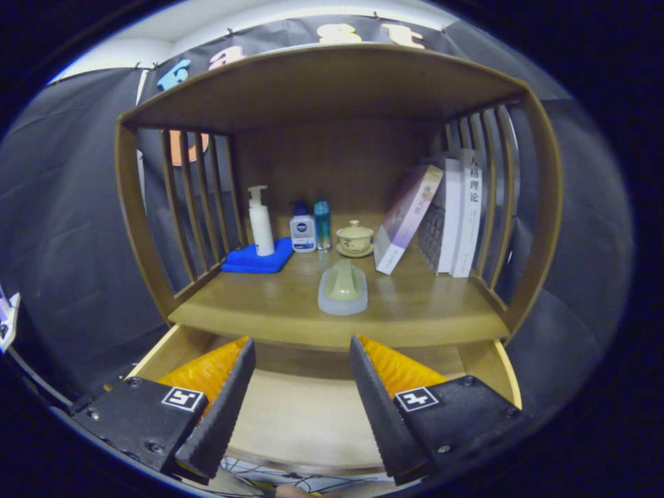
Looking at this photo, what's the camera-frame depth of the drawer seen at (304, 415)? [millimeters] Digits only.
237
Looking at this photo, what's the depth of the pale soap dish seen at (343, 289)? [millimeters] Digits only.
307
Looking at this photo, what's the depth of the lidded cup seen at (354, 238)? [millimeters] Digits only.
471
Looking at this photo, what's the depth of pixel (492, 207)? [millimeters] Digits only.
291
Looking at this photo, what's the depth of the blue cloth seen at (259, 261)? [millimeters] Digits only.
452
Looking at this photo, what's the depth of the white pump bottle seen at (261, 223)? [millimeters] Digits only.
482
